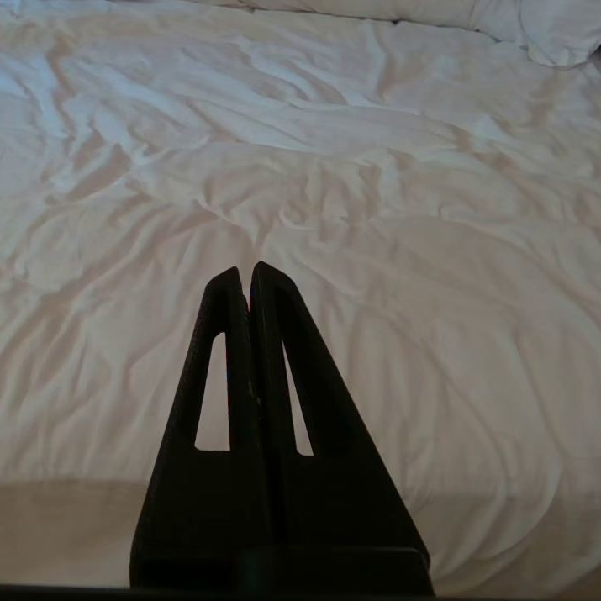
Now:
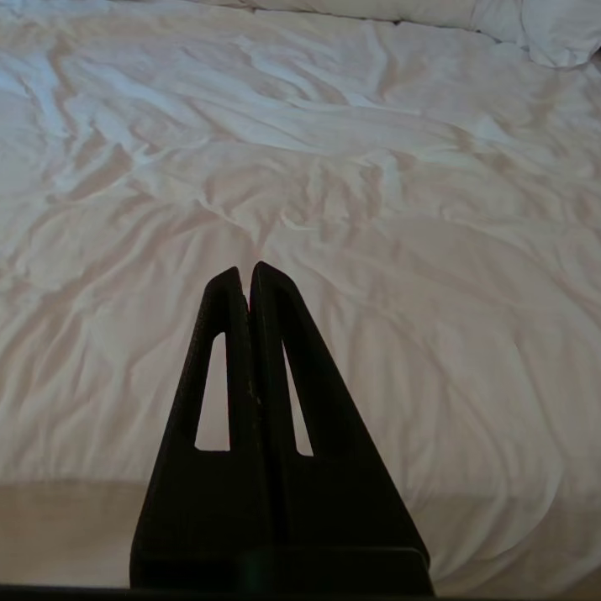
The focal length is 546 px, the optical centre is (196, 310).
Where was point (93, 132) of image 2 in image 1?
[92, 132]
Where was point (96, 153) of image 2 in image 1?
[95, 153]
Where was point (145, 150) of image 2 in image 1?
[144, 151]
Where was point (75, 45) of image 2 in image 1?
[74, 46]
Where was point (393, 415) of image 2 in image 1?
[392, 415]
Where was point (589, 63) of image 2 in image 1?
[588, 62]
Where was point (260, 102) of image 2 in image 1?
[259, 102]
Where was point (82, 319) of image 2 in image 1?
[81, 320]
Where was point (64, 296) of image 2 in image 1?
[63, 296]
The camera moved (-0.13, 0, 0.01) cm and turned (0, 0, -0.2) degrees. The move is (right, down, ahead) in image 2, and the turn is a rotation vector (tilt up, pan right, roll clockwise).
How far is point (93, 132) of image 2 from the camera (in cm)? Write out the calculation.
Match in image 1: (92, 132)
Lens distortion: small
Without the rotation = (92, 132) rotated by (0, 0, 0.2) degrees = (93, 132)
Disparity in x = 93 − 93 = 0 px, too small to triangulate
Estimated depth ≈ 71.4 cm
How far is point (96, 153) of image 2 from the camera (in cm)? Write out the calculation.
Match in image 1: (95, 153)
Lens distortion: small
Without the rotation = (95, 153) rotated by (0, 0, 0.2) degrees = (96, 153)
Disparity in x = 96 − 96 = 0 px, too small to triangulate
Estimated depth ≈ 67.4 cm
